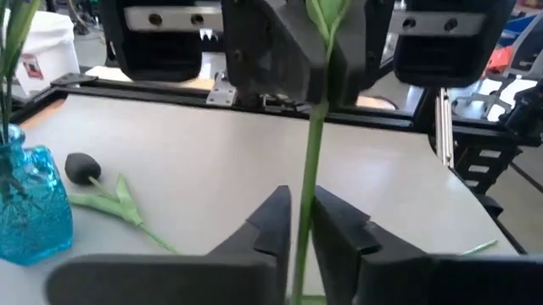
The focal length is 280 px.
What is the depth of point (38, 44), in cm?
173.7
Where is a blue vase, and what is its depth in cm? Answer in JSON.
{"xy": [36, 225], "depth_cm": 23.5}
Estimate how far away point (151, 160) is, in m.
0.395
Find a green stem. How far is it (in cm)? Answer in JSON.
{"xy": [319, 111], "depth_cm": 7.5}
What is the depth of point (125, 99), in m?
0.524
